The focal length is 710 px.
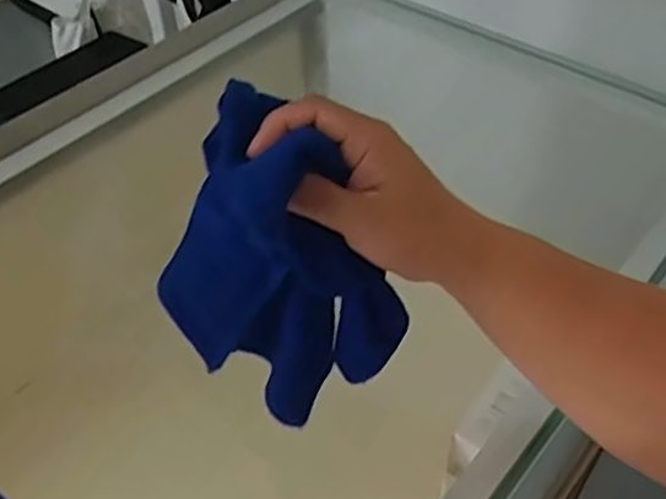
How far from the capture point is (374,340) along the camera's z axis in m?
0.405

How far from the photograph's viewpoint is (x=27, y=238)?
599 mm

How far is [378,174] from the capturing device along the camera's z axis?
341 mm

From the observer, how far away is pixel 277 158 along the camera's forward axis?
332mm

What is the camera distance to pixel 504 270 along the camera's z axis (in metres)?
0.351

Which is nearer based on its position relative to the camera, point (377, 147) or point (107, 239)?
point (377, 147)

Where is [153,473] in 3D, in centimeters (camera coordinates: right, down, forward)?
(-15.1, 18.9, 59.1)

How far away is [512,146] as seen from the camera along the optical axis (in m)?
0.820

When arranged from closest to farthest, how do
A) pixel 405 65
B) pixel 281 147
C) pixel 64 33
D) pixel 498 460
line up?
pixel 281 147 < pixel 498 460 < pixel 405 65 < pixel 64 33

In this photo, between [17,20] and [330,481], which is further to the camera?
[17,20]

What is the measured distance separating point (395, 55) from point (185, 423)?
1.557ft

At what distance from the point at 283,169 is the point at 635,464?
0.803 feet

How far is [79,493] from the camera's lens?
1.921 ft

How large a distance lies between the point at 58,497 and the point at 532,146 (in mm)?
599

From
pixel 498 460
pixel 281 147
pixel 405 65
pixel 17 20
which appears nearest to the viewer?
pixel 281 147

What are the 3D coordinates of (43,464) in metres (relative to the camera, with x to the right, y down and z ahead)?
(-0.243, 0.181, 0.587)

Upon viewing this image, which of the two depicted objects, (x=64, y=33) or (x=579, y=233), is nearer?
(x=579, y=233)

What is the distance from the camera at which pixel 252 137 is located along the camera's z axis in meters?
0.332

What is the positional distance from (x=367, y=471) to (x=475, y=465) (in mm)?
141

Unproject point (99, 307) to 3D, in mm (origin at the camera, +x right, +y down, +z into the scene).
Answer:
(-198, 49, 595)

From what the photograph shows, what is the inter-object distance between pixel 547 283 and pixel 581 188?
50.9 cm

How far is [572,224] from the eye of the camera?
0.882 meters

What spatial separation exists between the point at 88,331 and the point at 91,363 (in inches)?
1.08
